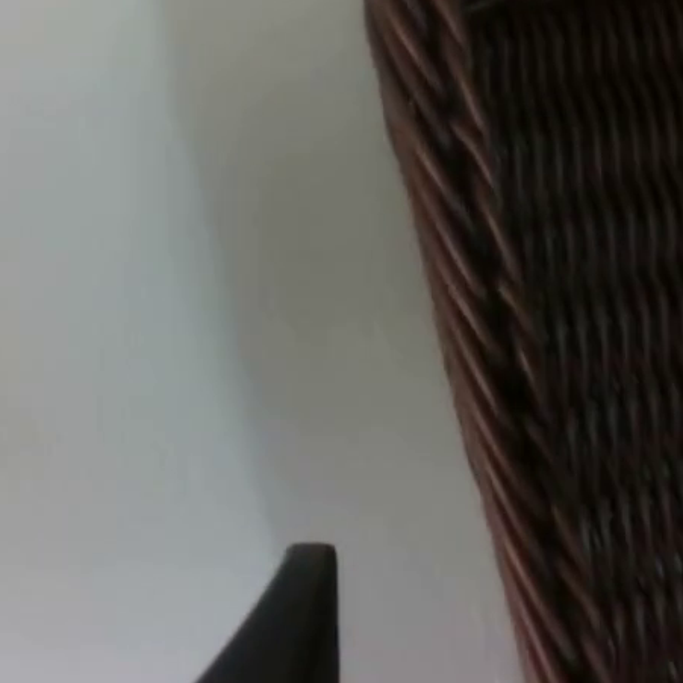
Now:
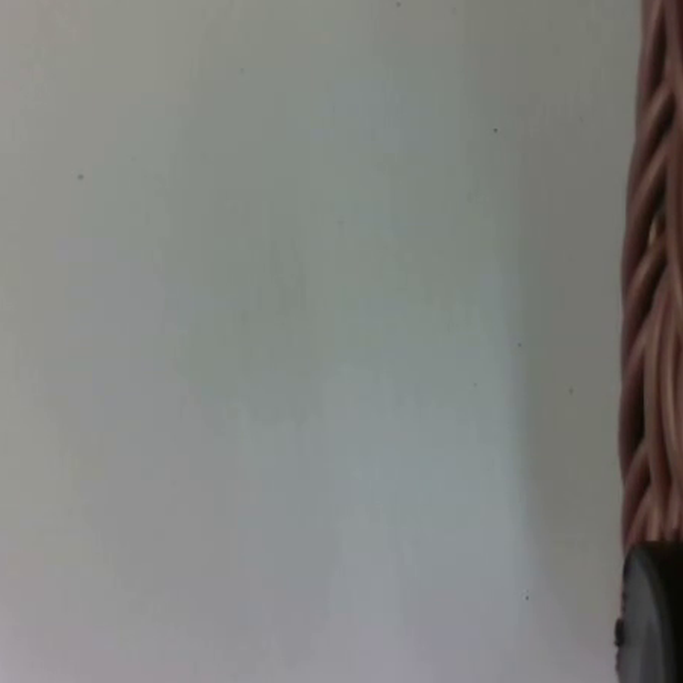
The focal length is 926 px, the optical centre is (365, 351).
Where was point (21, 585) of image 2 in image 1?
out of view
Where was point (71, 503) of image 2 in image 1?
out of view
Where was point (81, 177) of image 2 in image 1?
out of view
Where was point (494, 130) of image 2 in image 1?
out of view
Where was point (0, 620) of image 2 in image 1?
out of view
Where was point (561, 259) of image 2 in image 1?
out of view
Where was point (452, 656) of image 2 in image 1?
out of view
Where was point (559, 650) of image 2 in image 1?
out of view
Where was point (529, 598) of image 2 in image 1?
out of view
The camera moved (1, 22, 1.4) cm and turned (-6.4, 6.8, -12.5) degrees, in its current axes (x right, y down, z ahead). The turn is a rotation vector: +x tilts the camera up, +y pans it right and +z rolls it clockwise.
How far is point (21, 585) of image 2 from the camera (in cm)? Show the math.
In image 1: out of view, so can't triangulate
Depth by eye ~ 21.8 cm
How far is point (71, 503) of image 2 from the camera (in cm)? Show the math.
In image 1: out of view, so can't triangulate
Depth by eye ~ 22.1 cm
